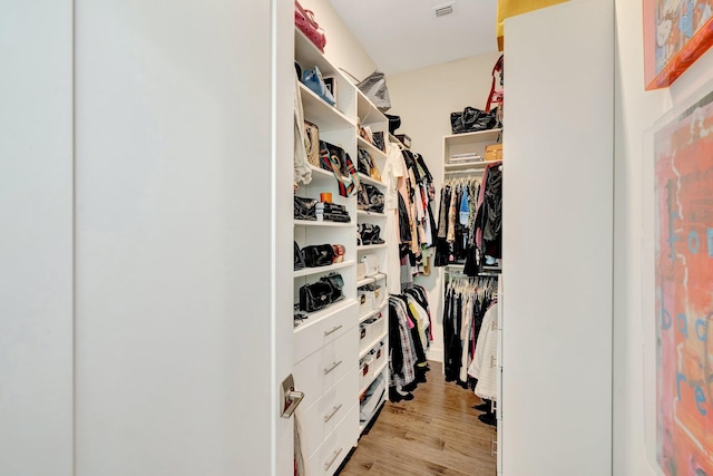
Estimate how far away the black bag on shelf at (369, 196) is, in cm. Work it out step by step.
Edge pixels: (370, 184), (370, 212)
Real size ≈ 21.6 cm
Apparent size = 212 - 184 = 28 px
Focal length ≈ 290 px
Depth = focal length × real size / apparent size = 290 × 21.6 / 28 = 223.7 cm
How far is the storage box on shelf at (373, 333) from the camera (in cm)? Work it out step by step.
Edge pixels: (385, 309), (360, 356)
Real size ≈ 41.1 cm
Apparent size = √((385 - 360)² + (356 - 309)²) = 53 px
Depth = focal length × real size / apparent size = 290 × 41.1 / 53 = 224.9 cm
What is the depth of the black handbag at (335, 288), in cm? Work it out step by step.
Edge pixels: (328, 273), (342, 298)
Real size ≈ 17.5 cm
Apparent size = √((342 - 328)² + (298 - 273)²) = 29 px
Depth = focal length × real size / apparent size = 290 × 17.5 / 29 = 175.0 cm
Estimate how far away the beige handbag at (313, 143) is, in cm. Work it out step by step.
Edge pixels: (310, 122), (315, 166)
Real size ≈ 22.9 cm
Apparent size = √((315 - 310)² + (166 - 122)²) = 44 px
Depth = focal length × real size / apparent size = 290 × 22.9 / 44 = 150.9 cm
